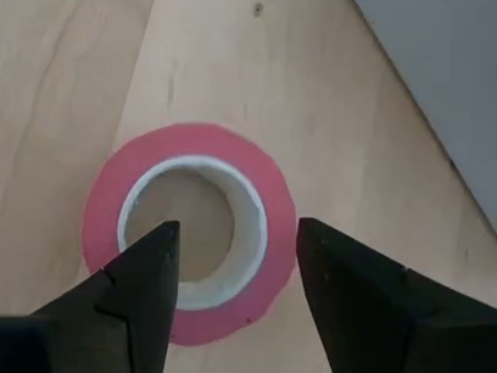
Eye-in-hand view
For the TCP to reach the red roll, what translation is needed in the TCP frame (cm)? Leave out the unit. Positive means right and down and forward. [-0.3, 1.6, -0.8]
